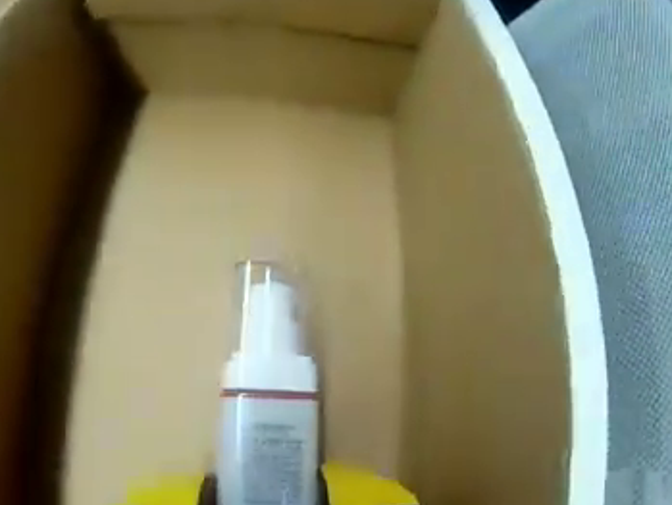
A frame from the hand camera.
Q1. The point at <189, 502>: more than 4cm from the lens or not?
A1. Yes.

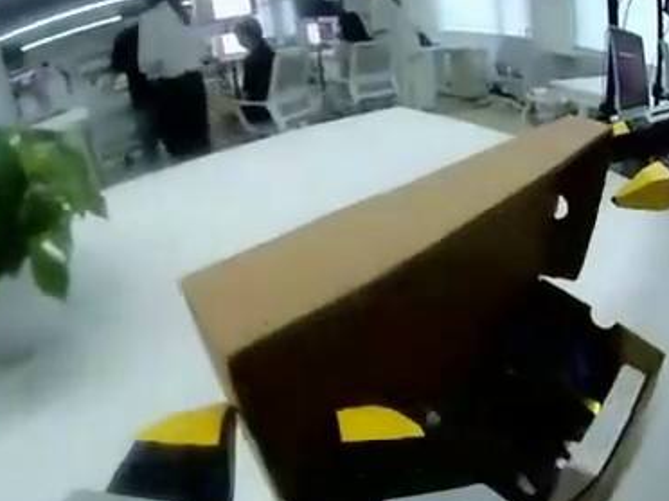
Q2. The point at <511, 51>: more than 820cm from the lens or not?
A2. No.

